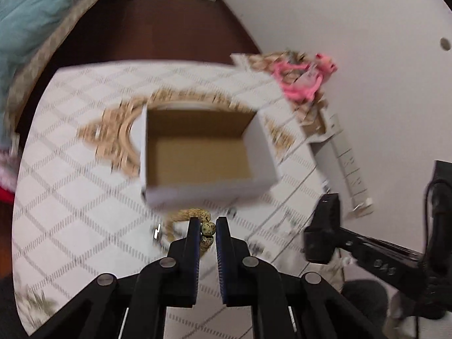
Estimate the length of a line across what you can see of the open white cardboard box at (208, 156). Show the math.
Real size ≈ 15.4 cm
Edge pixels: (204, 104), (212, 208)
Size in the image = √((212 − 204)² + (208 − 104)²) = 104 px
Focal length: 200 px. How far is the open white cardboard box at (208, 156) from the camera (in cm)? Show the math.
Distance from the camera = focal length × real size / size in the image = 200 × 15.4 / 104 = 29.6 cm
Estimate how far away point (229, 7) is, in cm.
155.1
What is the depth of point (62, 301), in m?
0.182
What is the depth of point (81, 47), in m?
0.982
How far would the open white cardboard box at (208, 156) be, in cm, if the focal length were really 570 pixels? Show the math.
Distance from the camera = focal length × real size / size in the image = 570 × 15.4 / 104 = 84.4 cm
